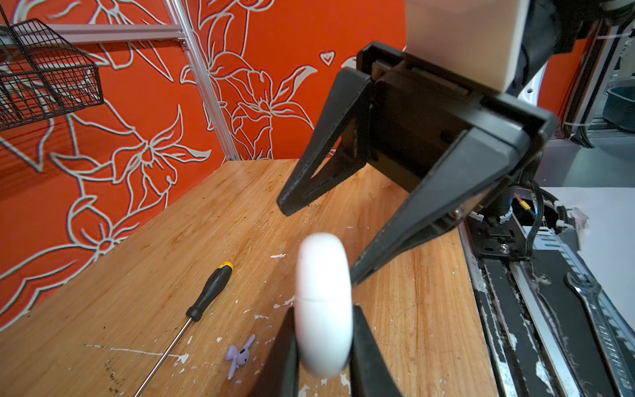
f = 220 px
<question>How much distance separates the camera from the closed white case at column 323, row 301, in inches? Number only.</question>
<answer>2.8</answer>
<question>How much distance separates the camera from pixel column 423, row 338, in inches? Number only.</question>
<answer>9.9</answer>
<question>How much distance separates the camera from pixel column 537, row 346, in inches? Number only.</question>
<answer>9.1</answer>
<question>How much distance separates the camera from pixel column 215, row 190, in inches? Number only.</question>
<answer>25.7</answer>
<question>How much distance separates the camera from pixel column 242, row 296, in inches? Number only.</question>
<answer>13.4</answer>
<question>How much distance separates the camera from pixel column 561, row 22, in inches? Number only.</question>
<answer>5.8</answer>
